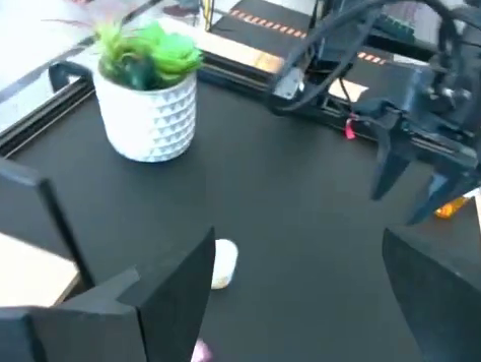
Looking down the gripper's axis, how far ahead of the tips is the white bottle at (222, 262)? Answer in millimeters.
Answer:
201 millimeters
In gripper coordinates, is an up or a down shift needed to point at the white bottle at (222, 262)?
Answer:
down
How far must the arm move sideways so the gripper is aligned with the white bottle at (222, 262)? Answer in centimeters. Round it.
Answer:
6 centimeters left
